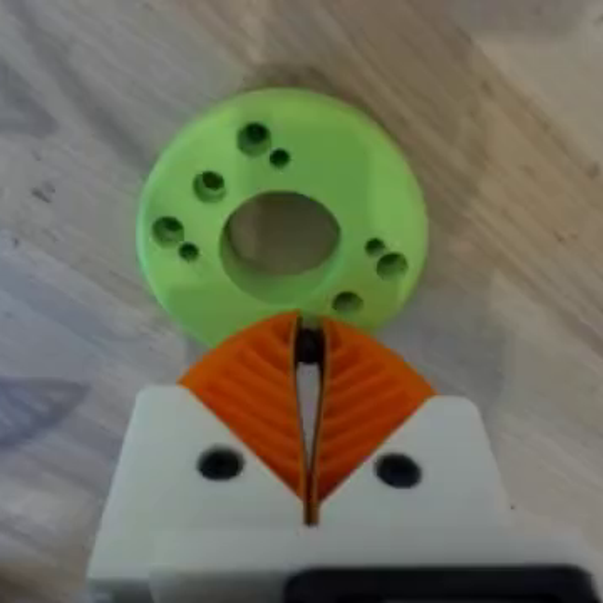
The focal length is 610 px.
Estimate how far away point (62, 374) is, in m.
0.23
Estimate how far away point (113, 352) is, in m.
0.23
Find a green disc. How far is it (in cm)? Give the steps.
Pixel: (200, 218)
Edges: (135, 228), (422, 198)
Size in pixels = sqrt((422 - 135)^2 + (228 - 198)^2) = 289 px
True size: about 9.1 cm
Distance = focal length * true size / size in pixels = 610 * 9.1 / 289 = 19.2 cm
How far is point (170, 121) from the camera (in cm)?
18.7
